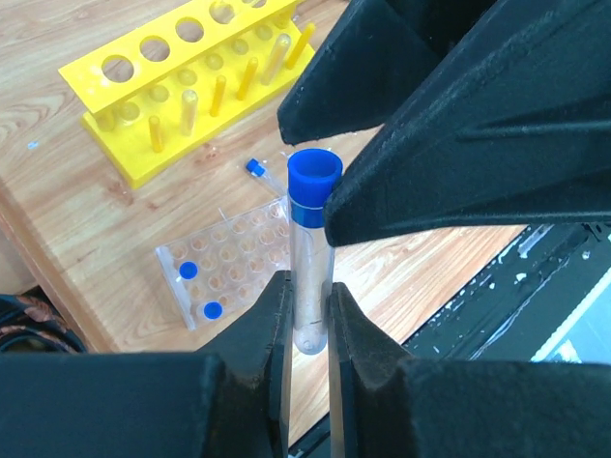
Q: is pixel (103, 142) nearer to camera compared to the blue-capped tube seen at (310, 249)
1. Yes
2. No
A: 2
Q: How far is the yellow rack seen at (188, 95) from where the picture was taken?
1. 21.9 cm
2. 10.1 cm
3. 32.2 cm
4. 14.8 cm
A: 3
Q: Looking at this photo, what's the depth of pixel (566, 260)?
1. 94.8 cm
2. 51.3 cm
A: 2
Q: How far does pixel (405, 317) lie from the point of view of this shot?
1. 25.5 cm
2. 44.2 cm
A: 2
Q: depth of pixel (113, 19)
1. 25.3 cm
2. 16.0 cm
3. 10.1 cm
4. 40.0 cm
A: 4
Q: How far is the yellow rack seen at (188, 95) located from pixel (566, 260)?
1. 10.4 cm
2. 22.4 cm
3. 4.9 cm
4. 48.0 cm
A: 4
